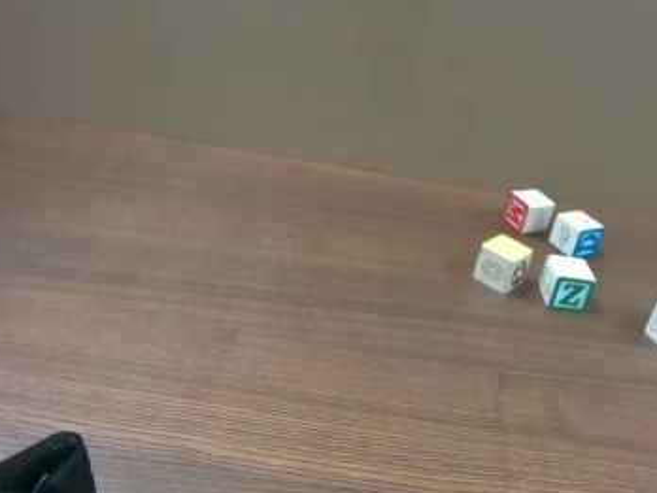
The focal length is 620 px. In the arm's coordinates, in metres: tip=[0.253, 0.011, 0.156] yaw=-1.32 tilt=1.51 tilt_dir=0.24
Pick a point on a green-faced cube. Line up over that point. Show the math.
Green-faced cube: pixel (567, 276)
Going straight down, the gripper lands: below the image
Gap right in the image ≈ 0.152 m
Gap up in the image ≈ 0.312 m
Image right, in the arm's axes = (cos(yaw), sin(yaw)) = (cos(-1.32), sin(-1.32)) = (0.248, -0.969)
Image up, in the arm's axes = (-sin(yaw), cos(yaw)) = (0.969, 0.248)
Move = gap right × image right + gap up × image up = 0.152 × (0.248, -0.969) + 0.312 × (0.969, 0.248) = (0.340, -0.070) m
Goal = tip + move = (0.253, 0.011) + (0.340, -0.070) = (0.593, -0.059) m
Distance to move = √(0.340² + (-0.070)²) = 0.347 m
Lined up already (within 0.02 m)? 0.347 ≥ 0.02, so no
